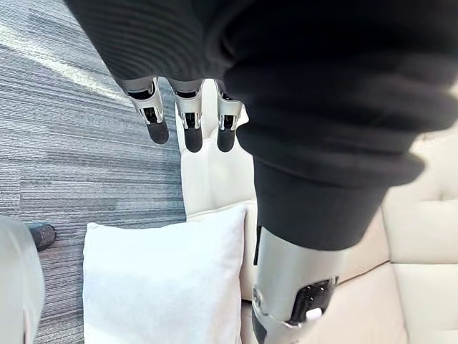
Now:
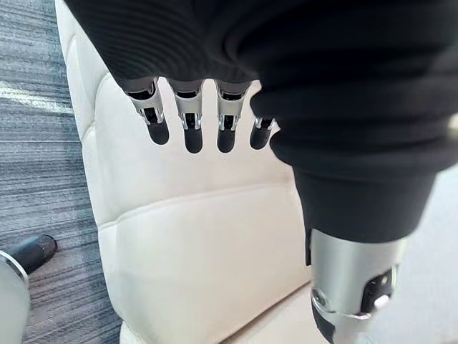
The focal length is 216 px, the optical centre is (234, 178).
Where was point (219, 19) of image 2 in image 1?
on the gripper
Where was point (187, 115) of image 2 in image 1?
on the gripper
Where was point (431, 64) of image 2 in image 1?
on the gripper
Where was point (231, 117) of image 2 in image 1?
on the gripper
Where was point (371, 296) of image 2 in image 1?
on the gripper
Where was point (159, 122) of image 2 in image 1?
on the gripper
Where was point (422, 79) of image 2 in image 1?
on the gripper
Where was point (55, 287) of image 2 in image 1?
hidden
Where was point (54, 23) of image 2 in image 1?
hidden
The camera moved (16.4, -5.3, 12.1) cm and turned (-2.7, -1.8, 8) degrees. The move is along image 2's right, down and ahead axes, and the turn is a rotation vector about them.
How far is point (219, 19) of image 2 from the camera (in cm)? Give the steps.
Match in image 1: it moves with the camera, so can't triangulate
Depth ≈ 5.3 cm
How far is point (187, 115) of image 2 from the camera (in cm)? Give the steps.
Match in image 1: it moves with the camera, so can't triangulate
Depth ≈ 16.0 cm
